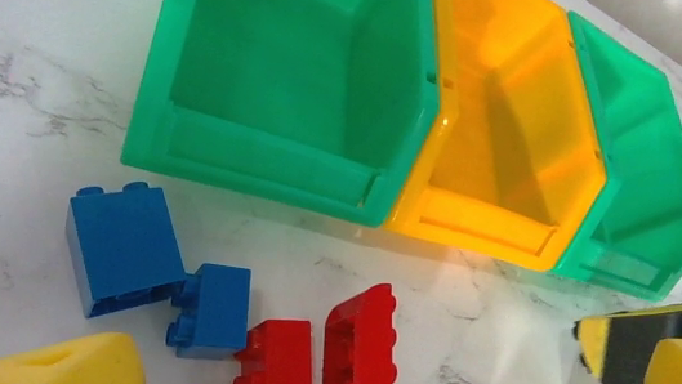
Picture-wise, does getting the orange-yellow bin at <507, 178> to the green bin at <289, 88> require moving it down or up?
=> Up.
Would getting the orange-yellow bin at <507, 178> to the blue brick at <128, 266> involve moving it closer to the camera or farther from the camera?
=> Closer.
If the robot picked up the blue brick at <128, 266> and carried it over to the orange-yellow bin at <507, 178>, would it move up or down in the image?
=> Up.
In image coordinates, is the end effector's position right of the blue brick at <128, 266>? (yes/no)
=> Yes.
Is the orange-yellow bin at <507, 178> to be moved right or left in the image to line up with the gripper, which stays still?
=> Left.
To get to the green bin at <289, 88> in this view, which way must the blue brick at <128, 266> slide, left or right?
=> Right.
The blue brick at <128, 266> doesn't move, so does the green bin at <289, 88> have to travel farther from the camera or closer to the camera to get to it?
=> Closer.
